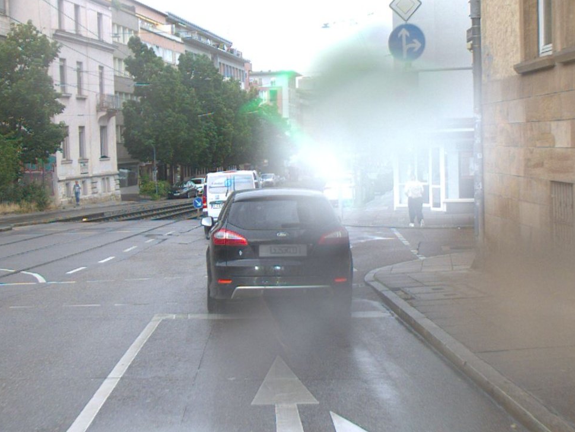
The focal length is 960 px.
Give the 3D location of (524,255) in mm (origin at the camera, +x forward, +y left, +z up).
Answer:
(13281, -3267, -524)

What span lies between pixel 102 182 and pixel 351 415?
65686mm

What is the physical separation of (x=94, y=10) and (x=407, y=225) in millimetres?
46147

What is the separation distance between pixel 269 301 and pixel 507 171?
4.81m

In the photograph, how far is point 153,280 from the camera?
53.6 feet

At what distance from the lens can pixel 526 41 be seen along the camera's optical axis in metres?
12.7

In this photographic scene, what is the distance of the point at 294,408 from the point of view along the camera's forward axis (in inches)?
428

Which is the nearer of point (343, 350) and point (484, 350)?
point (484, 350)

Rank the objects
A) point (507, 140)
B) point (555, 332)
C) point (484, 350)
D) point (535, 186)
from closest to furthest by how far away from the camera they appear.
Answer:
point (484, 350), point (555, 332), point (535, 186), point (507, 140)

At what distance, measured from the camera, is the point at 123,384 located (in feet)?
24.8

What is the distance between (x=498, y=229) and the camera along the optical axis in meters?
14.6

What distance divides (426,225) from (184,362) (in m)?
21.2

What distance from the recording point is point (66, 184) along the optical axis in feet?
209

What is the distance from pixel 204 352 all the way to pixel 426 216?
2057cm

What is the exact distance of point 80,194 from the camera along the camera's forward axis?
2534 inches

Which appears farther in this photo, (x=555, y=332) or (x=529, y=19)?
(x=529, y=19)

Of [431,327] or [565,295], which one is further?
[565,295]

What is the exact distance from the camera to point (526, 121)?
42.4 feet

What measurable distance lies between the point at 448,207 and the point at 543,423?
2620cm

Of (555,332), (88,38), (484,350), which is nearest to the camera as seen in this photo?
(484,350)

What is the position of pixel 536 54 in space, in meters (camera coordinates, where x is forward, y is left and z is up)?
(12.71, -3.30, 2.03)

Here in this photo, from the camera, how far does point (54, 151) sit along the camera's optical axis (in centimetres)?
5564

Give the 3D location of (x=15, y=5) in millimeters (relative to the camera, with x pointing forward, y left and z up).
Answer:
(62124, 17813, 13100)
